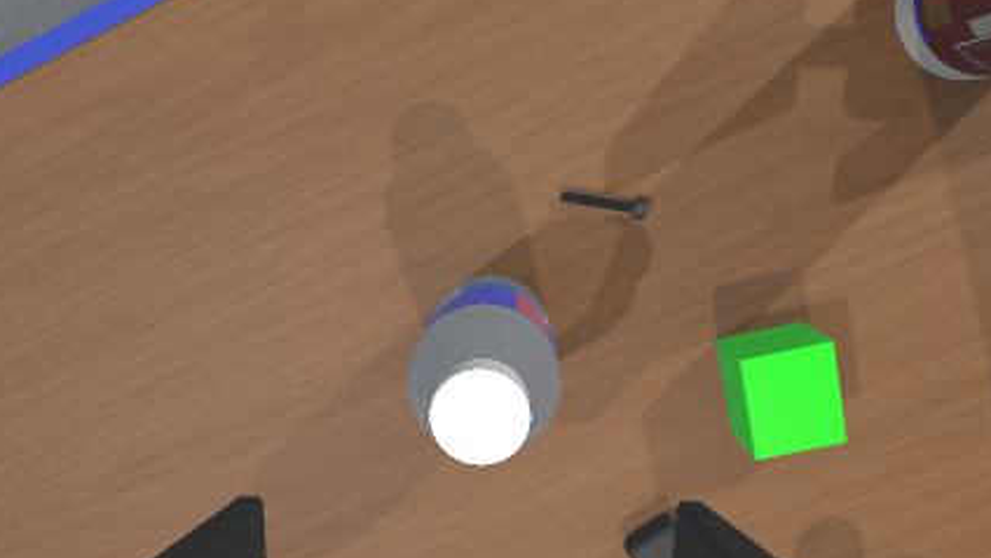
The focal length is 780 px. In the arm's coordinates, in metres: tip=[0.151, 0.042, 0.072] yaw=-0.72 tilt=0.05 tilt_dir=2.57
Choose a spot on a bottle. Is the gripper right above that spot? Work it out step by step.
Bottle: at (486, 371)
Spot straight below the gripper: (483, 409)
Error right in the picture ≈ 0.001 m
Error up in the picture ≈ 0.011 m
Picture right, in the arm's axes = (cos(yaw), sin(yaw)) = (cos(-0.72), sin(-0.72)) = (0.752, -0.659)
Picture up, in the arm's axes = (-sin(yaw), cos(yaw)) = (0.659, 0.752)
Move = error right * picture right + error up * picture up = 0.001 * (0.752, -0.659) + 0.011 * (0.659, 0.752) = (0.008, 0.008) m
Goal = tip + move = (0.151, 0.042) + (0.008, 0.008) = (0.159, 0.050) m
Length of the move = sqrt(0.008^2 + 0.008^2) = 0.011 m
Lined up (within 0.02 m)? 0.011 < 0.02, so yes
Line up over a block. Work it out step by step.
Block: at (783, 390)
Spot straight below the gripper: (483, 409)
Error right in the picture ≈ 0.115 m
Error up in the picture ≈ -0.014 m (measured parallel to the ground, though from here the point appears above the landing spot)
Picture right, in the arm's axes = (cos(yaw), sin(yaw)) = (cos(-0.72), sin(-0.72)) = (0.752, -0.659)
Picture up, in the arm's axes = (-sin(yaw), cos(yaw)) = (0.659, 0.752)
Move = error right * picture right + error up * picture up = 0.115 * (0.752, -0.659) + (-0.014) * (0.659, 0.752) = (0.077, -0.086) m
Goal = tip + move = (0.151, 0.042) + (0.077, -0.086) = (0.228, -0.044) m
Length of the move = sqrt(0.077^2 + (-0.086)^2) = 0.115 m
Lined up already (within 0.02 m)? 0.115 >= 0.02, so no
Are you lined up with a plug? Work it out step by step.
Plug: at (654, 554)
Spot straight below the gripper: (483, 409)
Error right in the picture ≈ 0.074 m
Error up in the picture ≈ -0.097 m
Picture right, in the arm's axes = (cos(yaw), sin(yaw)) = (cos(-0.72), sin(-0.72)) = (0.752, -0.659)
Picture up, in the arm's axes = (-sin(yaw), cos(yaw)) = (0.659, 0.752)
Move = error right * picture right + error up * picture up = 0.074 * (0.752, -0.659) + (-0.097) * (0.659, 0.752) = (-0.008, -0.122) m
Goal = tip + move = (0.151, 0.042) + (-0.008, -0.122) = (0.143, -0.080) m
Length of the move = sqrt((-0.008)^2 + (-0.122)^2) = 0.122 m
Lined up (within 0.02 m)? 0.122 >= 0.02, so no
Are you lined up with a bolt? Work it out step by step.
Bolt: at (610, 205)
Spot straight below the gripper: (483, 409)
Error right in the picture ≈ 0.047 m
Error up in the picture ≈ 0.054 m
Picture right, in the arm's axes = (cos(yaw), sin(yaw)) = (cos(-0.72), sin(-0.72)) = (0.752, -0.659)
Picture up, in the arm's axes = (-sin(yaw), cos(yaw)) = (0.659, 0.752)
Move = error right * picture right + error up * picture up = 0.047 * (0.752, -0.659) + 0.054 * (0.659, 0.752) = (0.071, 0.010) m
Goal = tip + move = (0.151, 0.042) + (0.071, 0.010) = (0.222, 0.052) m
Length of the move = sqrt(0.071^2 + 0.010^2) = 0.072 m
Lined up (within 0.02 m)? 0.072 >= 0.02, so no
